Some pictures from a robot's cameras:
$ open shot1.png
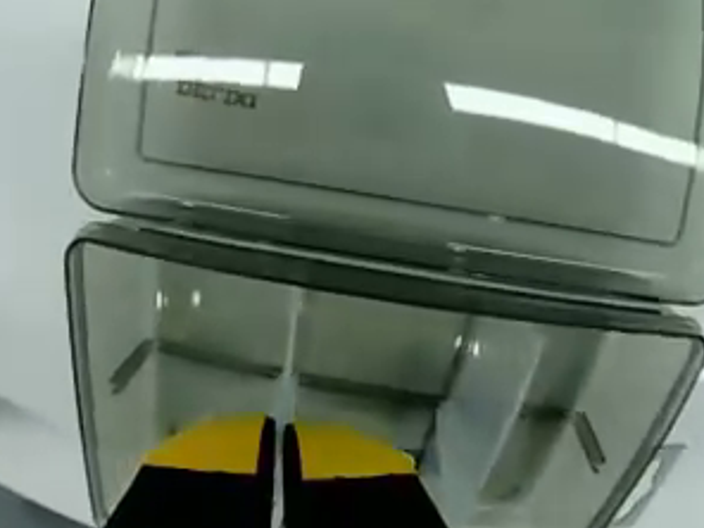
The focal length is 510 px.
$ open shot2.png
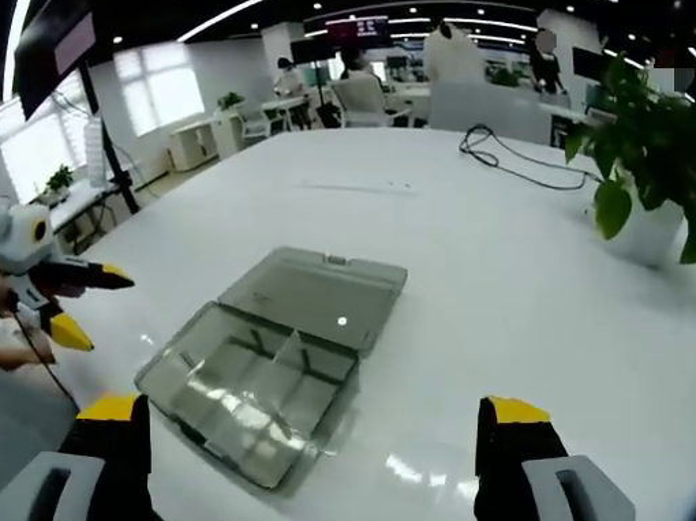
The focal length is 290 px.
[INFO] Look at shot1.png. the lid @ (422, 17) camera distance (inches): 4
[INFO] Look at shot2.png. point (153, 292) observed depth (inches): 14
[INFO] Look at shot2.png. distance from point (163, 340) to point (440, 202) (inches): 19
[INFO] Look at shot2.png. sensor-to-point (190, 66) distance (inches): 150
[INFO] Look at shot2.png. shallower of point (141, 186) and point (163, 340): point (163, 340)
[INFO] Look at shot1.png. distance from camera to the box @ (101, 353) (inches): 5
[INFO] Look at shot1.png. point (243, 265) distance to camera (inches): 4
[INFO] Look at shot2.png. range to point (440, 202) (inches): 19
